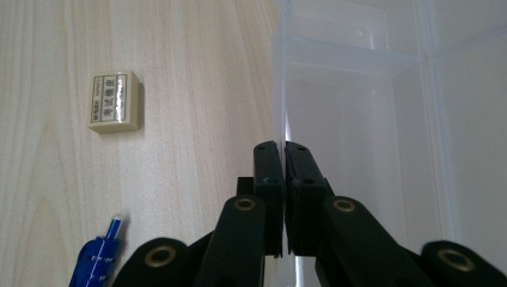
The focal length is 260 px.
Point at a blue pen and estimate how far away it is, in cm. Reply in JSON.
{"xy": [99, 250], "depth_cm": 12.0}
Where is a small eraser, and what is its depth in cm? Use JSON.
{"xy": [112, 116], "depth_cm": 13.6}
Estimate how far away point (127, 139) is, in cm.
14.6
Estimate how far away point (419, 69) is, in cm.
17.5
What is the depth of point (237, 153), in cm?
14.8
